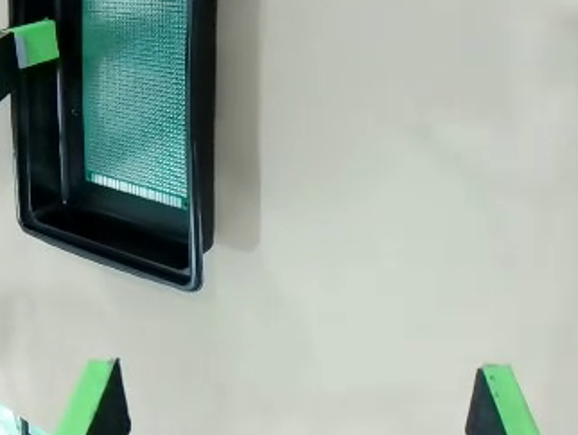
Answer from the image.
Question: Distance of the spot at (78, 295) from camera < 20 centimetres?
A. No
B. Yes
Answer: A.

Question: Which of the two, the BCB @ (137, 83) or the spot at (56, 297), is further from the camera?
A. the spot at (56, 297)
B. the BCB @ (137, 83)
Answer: A.

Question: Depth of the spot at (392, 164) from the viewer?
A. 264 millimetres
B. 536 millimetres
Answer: A.

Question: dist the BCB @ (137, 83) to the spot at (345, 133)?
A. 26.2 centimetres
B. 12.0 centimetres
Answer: B.

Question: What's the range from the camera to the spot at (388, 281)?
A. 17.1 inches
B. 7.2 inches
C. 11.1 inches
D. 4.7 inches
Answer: C.

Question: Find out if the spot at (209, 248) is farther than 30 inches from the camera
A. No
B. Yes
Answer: A.

